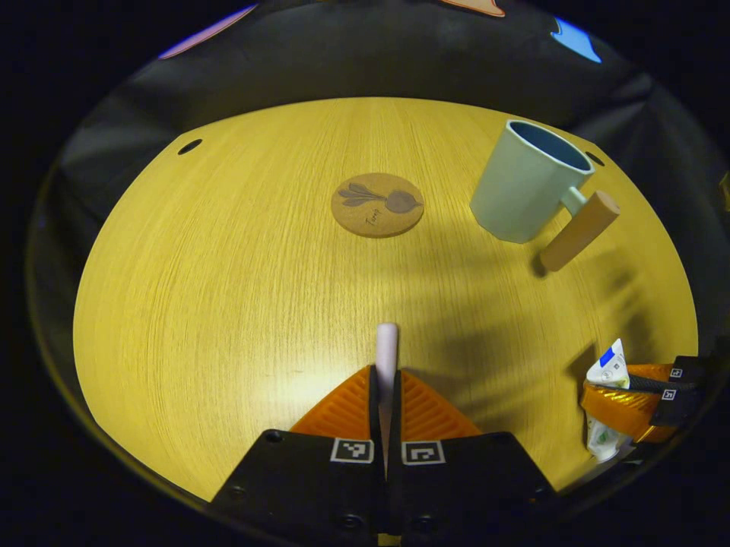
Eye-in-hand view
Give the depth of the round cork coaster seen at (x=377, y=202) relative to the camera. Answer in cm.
20 cm
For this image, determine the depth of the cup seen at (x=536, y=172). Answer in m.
0.13 m
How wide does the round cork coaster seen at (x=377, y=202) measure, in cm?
8 cm
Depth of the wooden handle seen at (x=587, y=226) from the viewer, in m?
0.11 m
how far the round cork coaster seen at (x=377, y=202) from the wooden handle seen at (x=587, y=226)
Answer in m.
0.17 m
